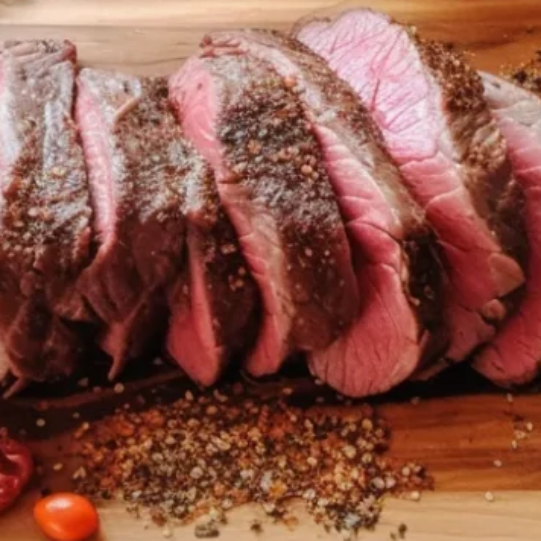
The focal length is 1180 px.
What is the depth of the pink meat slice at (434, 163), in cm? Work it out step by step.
Edge pixels: (339, 13), (489, 339)
Actual size ≈ 12.2 cm
Size in the image = √((489 − 339)² + (339 − 13)²) = 359 px
Depth = focal length × actual size ÷ size in the image = 1180 × 12.2 ÷ 359 = 40.1 cm
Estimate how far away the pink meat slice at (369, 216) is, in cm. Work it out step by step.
Edge pixels: (273, 31), (392, 390)
Actual size ≈ 12.6 cm
Size in the image = √((392 − 273)² + (390 − 31)²) = 378 px
Depth = focal length × actual size ÷ size in the image = 1180 × 12.6 ÷ 378 = 39.3 cm
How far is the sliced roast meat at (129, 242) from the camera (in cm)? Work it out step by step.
Edge pixels: (104, 70), (116, 377)
Actual size ≈ 10.0 cm
Size in the image = √((116 − 104)² + (377 − 70)²) = 307 px
Depth = focal length × actual size ÷ size in the image = 1180 × 10.0 ÷ 307 = 38.4 cm
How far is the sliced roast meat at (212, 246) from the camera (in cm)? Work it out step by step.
Edge pixels: (204, 161), (189, 377)
Actual size ≈ 7.1 cm
Size in the image = √((204 − 189)² + (377 − 161)²) = 217 px
Depth = focal length × actual size ÷ size in the image = 1180 × 7.1 ÷ 217 = 38.6 cm
